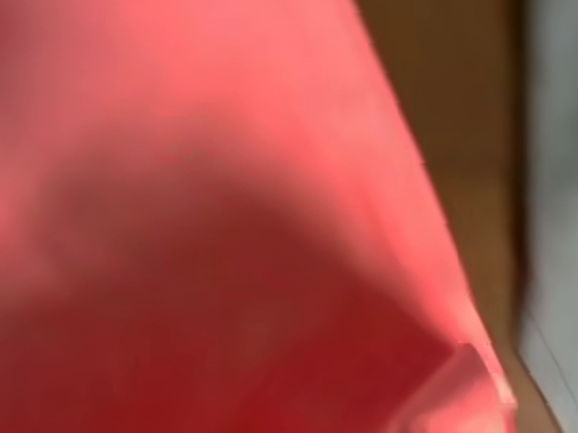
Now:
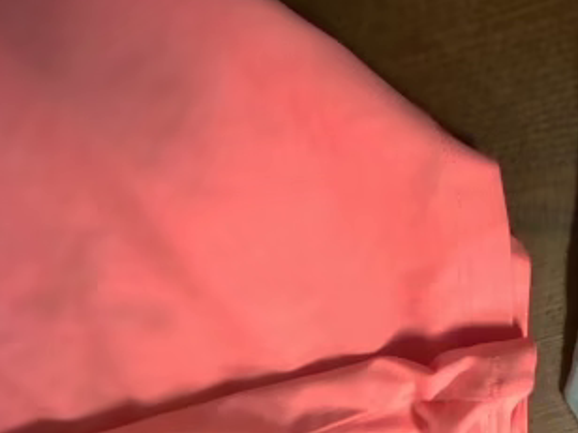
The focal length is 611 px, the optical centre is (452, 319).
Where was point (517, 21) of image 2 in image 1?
out of view
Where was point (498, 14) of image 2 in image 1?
out of view
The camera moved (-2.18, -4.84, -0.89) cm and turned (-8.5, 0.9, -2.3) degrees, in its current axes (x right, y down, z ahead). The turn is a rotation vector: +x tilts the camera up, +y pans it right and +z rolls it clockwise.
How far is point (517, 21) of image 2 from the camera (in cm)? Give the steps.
Match in image 1: out of view, so can't triangulate
Depth ≈ 19.1 cm
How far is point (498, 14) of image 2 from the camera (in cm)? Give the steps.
Match in image 1: out of view, so can't triangulate
Depth ≈ 19.0 cm
